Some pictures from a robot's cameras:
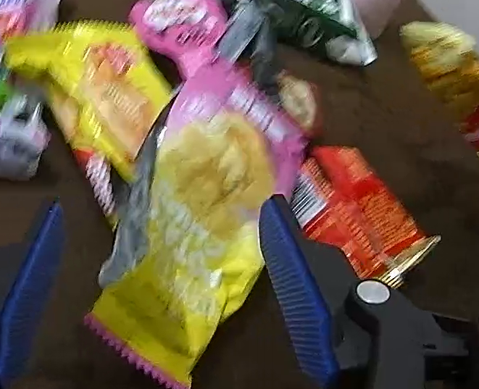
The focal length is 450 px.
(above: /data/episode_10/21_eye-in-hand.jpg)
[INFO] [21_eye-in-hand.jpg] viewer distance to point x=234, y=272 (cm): 16.1
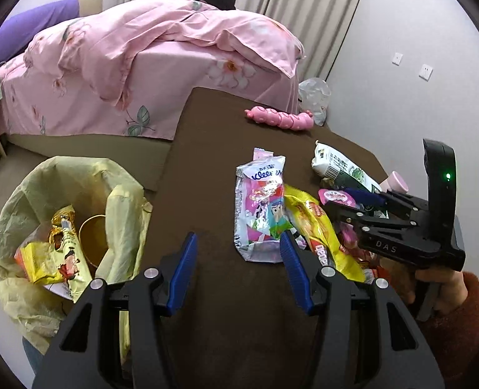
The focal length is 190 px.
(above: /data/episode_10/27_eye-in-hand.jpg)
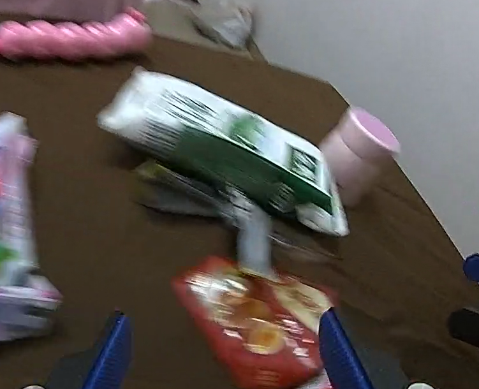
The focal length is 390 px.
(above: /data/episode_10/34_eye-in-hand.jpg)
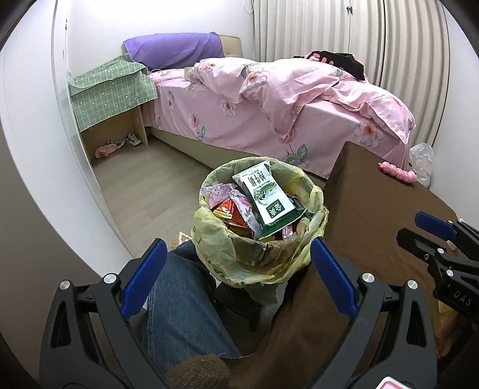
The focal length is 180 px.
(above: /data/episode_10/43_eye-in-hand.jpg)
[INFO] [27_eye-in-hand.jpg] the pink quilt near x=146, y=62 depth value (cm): 34.2
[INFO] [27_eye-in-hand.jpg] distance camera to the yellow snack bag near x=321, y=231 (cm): 16.9
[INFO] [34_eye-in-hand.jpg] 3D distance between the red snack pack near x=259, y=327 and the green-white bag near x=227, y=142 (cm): 11.4
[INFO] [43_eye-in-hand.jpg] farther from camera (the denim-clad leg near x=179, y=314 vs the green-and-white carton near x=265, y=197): green-and-white carton
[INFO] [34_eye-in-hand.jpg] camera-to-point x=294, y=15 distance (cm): 149.0
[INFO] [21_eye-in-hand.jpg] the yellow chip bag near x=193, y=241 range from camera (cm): 15.2
